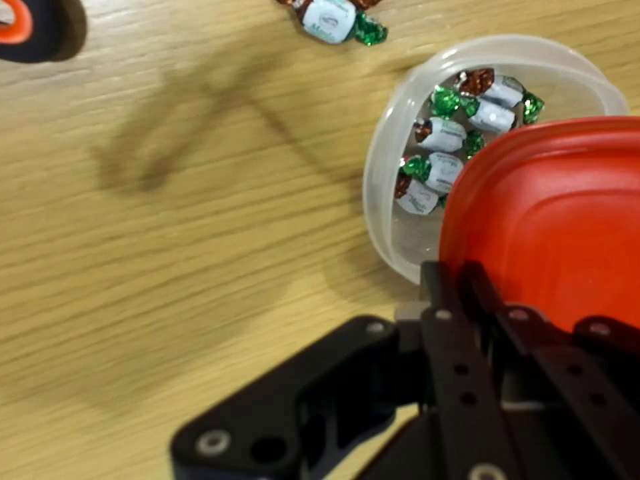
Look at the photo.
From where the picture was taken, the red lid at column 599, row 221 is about 16.6 centimeters away.
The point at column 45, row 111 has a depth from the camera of 24.4 centimeters.
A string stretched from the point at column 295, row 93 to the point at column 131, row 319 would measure 16.6 centimeters.
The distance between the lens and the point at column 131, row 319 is 30.4 centimeters.
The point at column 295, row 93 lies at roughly 25.4 centimeters from the camera.
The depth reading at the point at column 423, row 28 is 24.8 centimeters.
